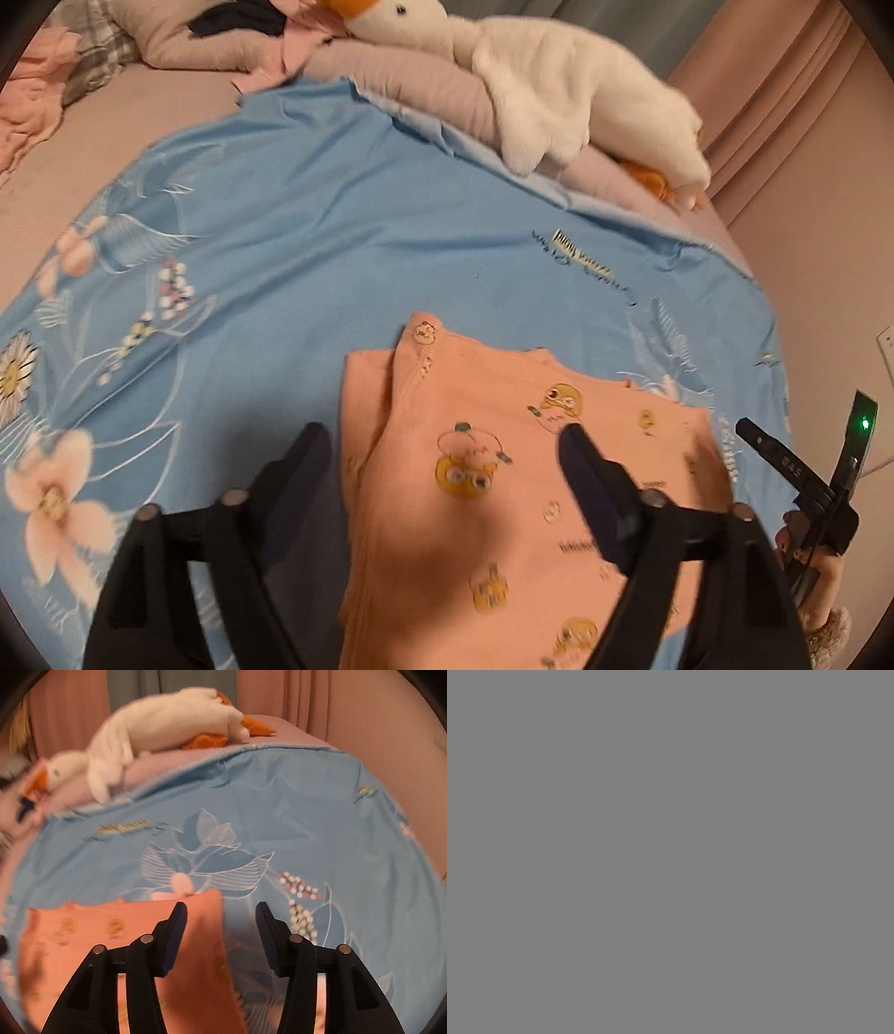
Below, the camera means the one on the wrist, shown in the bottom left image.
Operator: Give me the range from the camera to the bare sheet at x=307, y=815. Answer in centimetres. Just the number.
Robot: 29.2
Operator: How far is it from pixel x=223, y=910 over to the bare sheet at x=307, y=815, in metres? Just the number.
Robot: 0.237
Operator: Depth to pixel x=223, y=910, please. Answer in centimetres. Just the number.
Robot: 19.2
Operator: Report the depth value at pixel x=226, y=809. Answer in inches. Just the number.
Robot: 12.2
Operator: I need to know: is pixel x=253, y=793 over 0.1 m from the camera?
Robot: Yes
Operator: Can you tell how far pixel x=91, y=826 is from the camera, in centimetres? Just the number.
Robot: 29.7
